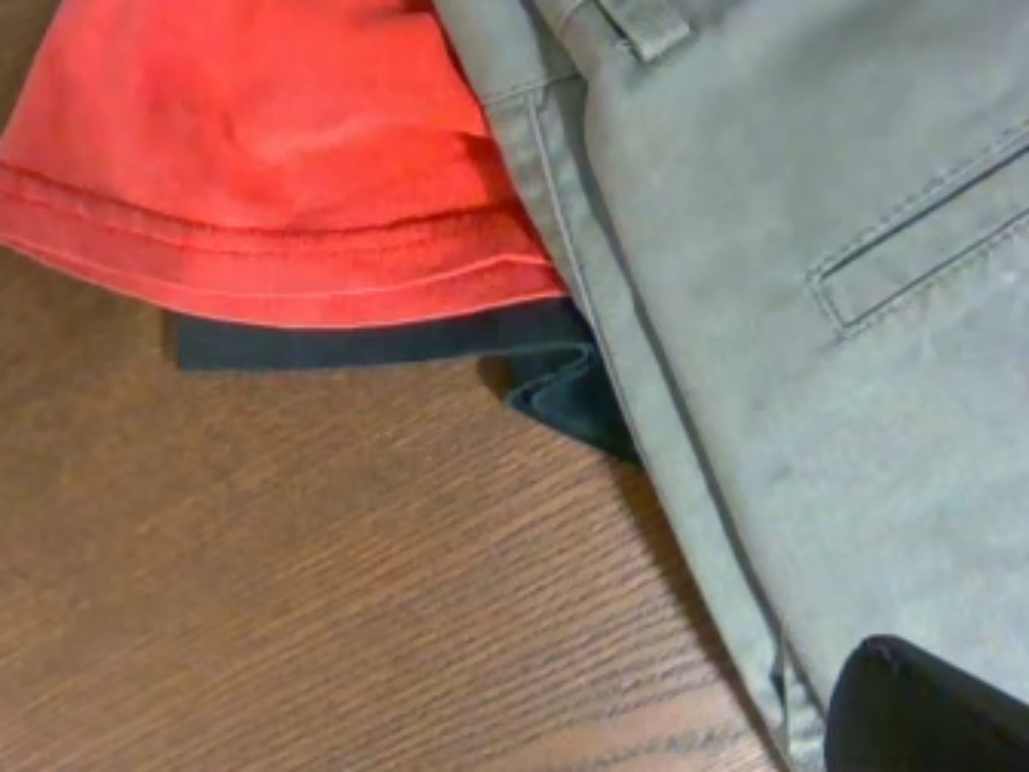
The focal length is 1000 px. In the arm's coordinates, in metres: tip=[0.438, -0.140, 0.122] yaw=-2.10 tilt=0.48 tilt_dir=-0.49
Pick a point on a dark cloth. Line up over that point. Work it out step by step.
Dark cloth: at (537, 338)
Going straight down, the gripper lands at: (380, 502)
Error right in the image ~ 0.033 m
Error up in the image ~ 0.037 m
Image right, in the arm's axes = (cos(yaw), sin(yaw)) = (cos(-2.10), sin(-2.10)) = (-0.505, -0.863)
Image up, in the arm's axes = (-sin(yaw), cos(yaw)) = (0.863, -0.505)
Move = error right * image right + error up * image up = 0.033 * (-0.505, -0.863) + 0.037 * (0.863, -0.505) = (0.015, -0.047) m
Goal = tip + move = (0.438, -0.140) + (0.015, -0.047) = (0.453, -0.187) m
Length of the move = sqrt(0.015**2 + (-0.047)**2) = 0.049 m
Lined up to begin with (within 0.02 m)? 0.049 >= 0.02, so no
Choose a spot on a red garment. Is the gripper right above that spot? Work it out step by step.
Red garment: at (249, 173)
Going straight down, the gripper lands at: (380, 502)
Error right in the image ~ -0.029 m
Error up in the image ~ 0.072 m
Image right, in the arm's axes = (cos(yaw), sin(yaw)) = (cos(-2.10), sin(-2.10)) = (-0.505, -0.863)
Image up, in the arm's axes = (-sin(yaw), cos(yaw)) = (0.863, -0.505)
Move = error right * image right + error up * image up = -0.029 * (-0.505, -0.863) + 0.072 * (0.863, -0.505) = (0.077, -0.011) m
Goal = tip + move = (0.438, -0.140) + (0.077, -0.011) = (0.515, -0.151) m
Length of the move = sqrt(0.077**2 + (-0.011)**2) = 0.078 m
Lined up (within 0.02 m)? 0.078 >= 0.02, so no
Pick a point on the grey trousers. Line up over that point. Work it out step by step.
Grey trousers: at (904, 32)
Going straight down, the gripper lands at: (380, 502)
Error right in the image ~ 0.098 m
Error up in the image ~ 0.093 m
Image right, in the arm's axes = (cos(yaw), sin(yaw)) = (cos(-2.10), sin(-2.10)) = (-0.505, -0.863)
Image up, in the arm's axes = (-sin(yaw), cos(yaw)) = (0.863, -0.505)
Move = error right * image right + error up * image up = 0.098 * (-0.505, -0.863) + 0.093 * (0.863, -0.505) = (0.031, -0.132) m
Goal = tip + move = (0.438, -0.140) + (0.031, -0.132) = (0.469, -0.272) m
Length of the move = sqrt(0.031**2 + (-0.132)**2) = 0.136 m
Lined up to begin with (within 0.02 m)? 0.136 >= 0.02, so no
